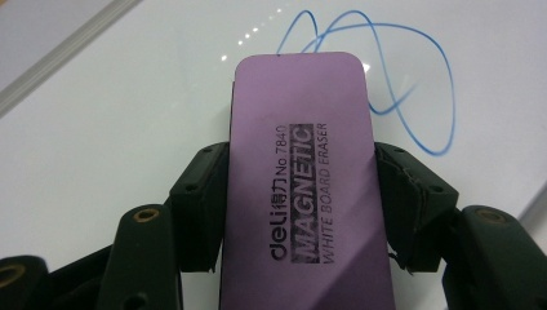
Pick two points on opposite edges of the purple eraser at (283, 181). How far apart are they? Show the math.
True span ≈ 4.3 cm
Edge pixels: (228, 181), (377, 181)
Apparent span = 377 - 228 = 149 px
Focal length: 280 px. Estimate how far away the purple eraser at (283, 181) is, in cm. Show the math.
Depth = focal length · true span / apparent span = 280 · 4.3 / 149 = 8.1 cm
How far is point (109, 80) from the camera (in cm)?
16.3
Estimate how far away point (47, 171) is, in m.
0.15
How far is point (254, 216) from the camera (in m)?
0.08
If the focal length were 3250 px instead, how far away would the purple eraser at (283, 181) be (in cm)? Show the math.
Depth = focal length · true span / apparent span = 3250 · 4.3 / 149 = 93.8 cm
